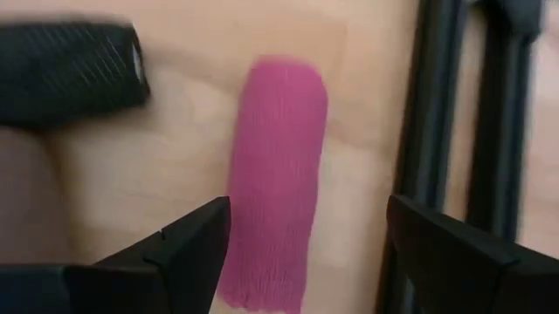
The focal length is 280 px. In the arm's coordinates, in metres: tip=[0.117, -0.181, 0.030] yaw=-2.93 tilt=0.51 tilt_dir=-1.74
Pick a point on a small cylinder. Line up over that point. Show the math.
Small cylinder: at (275, 178)
Where the gripper would land: (296, 204)
Error right in the picture ≈ -0.011 m
Error up in the picture ≈ 0.013 m
Picture right, in the arm's axes = (cos(yaw), sin(yaw)) = (cos(-2.93), sin(-2.93)) = (-0.978, -0.210)
Picture up, in the arm's axes = (-sin(yaw), cos(yaw)) = (0.210, -0.978)
Move = error right × picture right + error up × picture up = -0.011 × (-0.978, -0.210) + 0.013 × (0.210, -0.978) = (0.013, -0.010) m
Goal = tip + move = (0.117, -0.181) + (0.013, -0.010) = (0.130, -0.191) m
Distance to move = √(0.013² + (-0.010)²) = 0.016 m
Lined up before moving (within 0.02 m)? 0.016 < 0.02, so yes
